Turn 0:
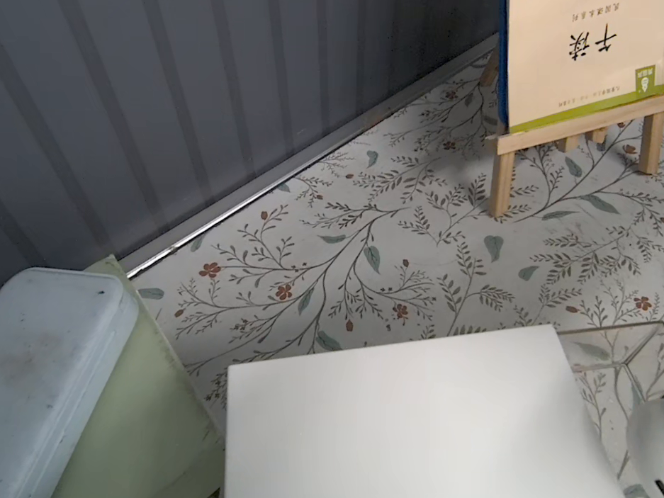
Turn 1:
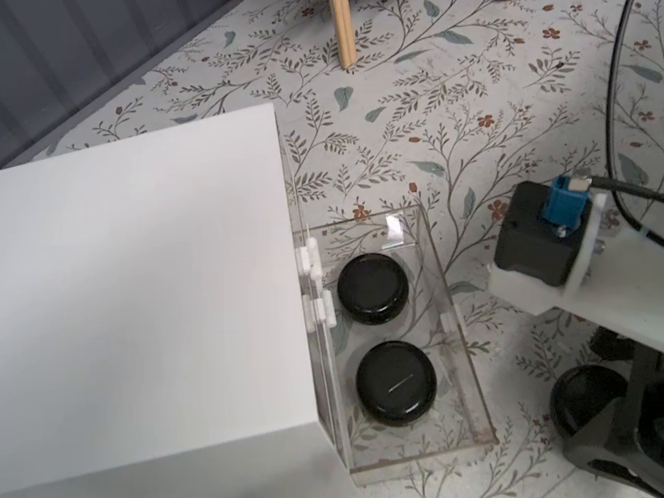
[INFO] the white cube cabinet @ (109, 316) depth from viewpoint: 18.8 cm
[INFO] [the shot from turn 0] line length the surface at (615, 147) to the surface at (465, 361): 42.9 cm
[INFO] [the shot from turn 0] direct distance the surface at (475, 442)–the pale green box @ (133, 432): 18.4 cm
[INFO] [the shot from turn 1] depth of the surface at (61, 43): 48.8 cm
